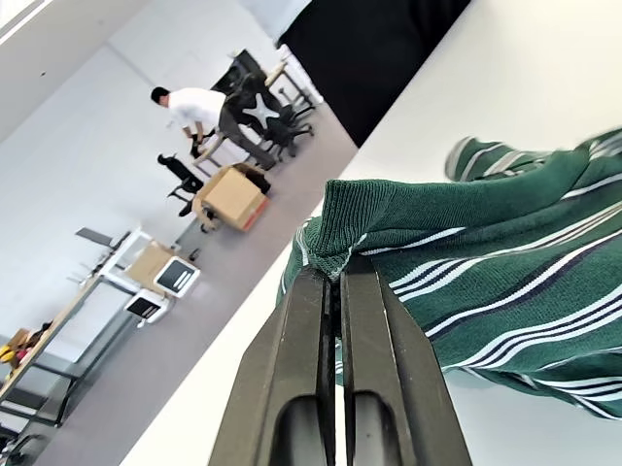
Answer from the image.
The distance from the camera to pixel (459, 290) comes out to 101 millimetres.
The z-distance from the camera to pixel (256, 338) is 65 millimetres.
Taking depth into account, pixel (536, 214) and pixel (256, 338) are 124 millimetres apart.
The depth of pixel (447, 403) is 53 millimetres.
The distance from the camera to pixel (471, 353) minus the distance to pixel (307, 316) comes out to 50 millimetres.
